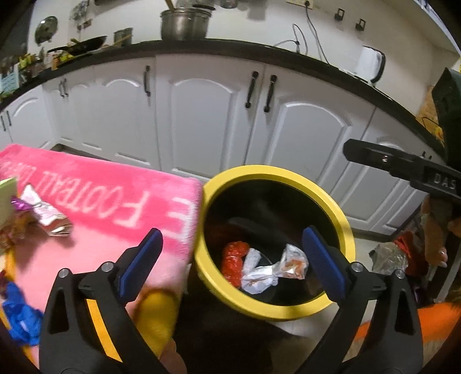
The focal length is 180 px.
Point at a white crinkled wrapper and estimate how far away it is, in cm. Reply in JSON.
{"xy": [259, 276], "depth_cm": 36.6}
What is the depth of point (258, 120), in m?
0.56
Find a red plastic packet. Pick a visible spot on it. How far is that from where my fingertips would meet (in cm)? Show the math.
Where the fingertips would meet: at (230, 229), depth: about 13.1 cm
Red plastic packet: at (235, 260), depth: about 41.1 cm
Forward = object depth - fingertip depth = 41.1 - 13.1 = 28.0 cm
Right of the fingertips: about 1.2 cm
Down from the fingertips: about 15.8 cm
Total distance = sqrt(forward^2 + right^2 + down^2) = sqrt(28.0^2 + 1.2^2 + 15.8^2) = 32.2 cm
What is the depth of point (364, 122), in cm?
45.0
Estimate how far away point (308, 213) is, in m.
0.34
